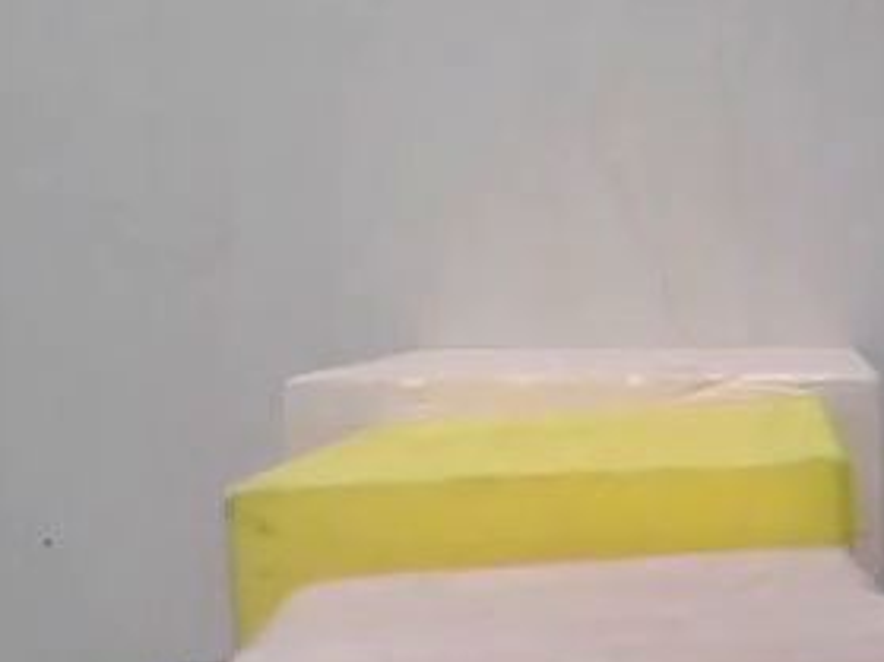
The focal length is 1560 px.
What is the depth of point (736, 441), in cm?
16.0
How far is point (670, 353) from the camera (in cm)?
27.9
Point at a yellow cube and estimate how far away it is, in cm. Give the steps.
Pixel: (530, 498)
Opposite edges: (232, 547), (842, 446)
Span in the image = sqrt((842 - 232)^2 + (547 - 446)^2) = 618 px
Actual span ≈ 5.9 cm
Depth = focal length * actual span / span in the image = 1560 * 5.9 / 618 = 14.9 cm
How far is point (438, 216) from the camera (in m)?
0.287
